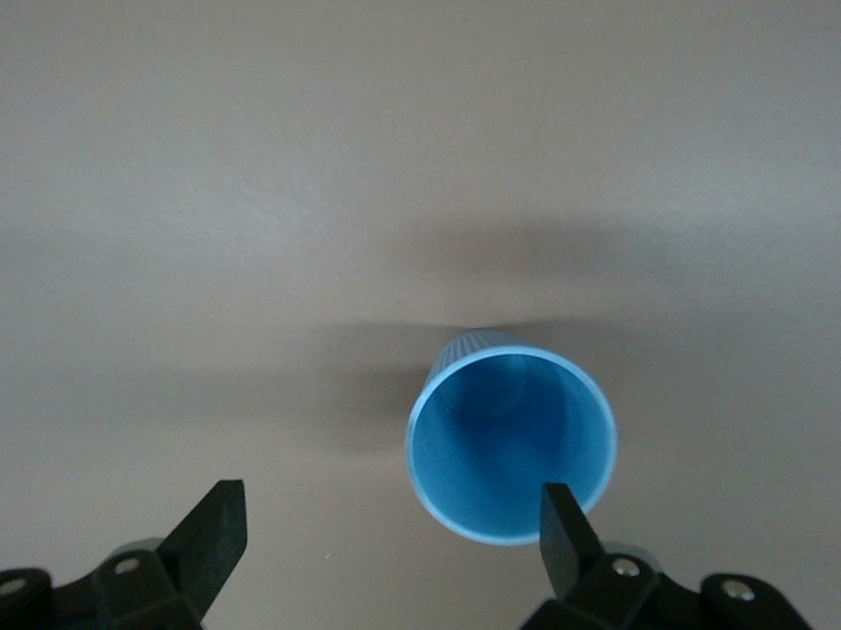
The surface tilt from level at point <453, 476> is 84 deg.
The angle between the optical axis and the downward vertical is 10 deg.
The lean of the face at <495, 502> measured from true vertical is 3 deg.
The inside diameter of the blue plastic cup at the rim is 0.079 m.
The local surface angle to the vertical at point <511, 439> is 7 deg.
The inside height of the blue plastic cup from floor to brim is 0.108 m.
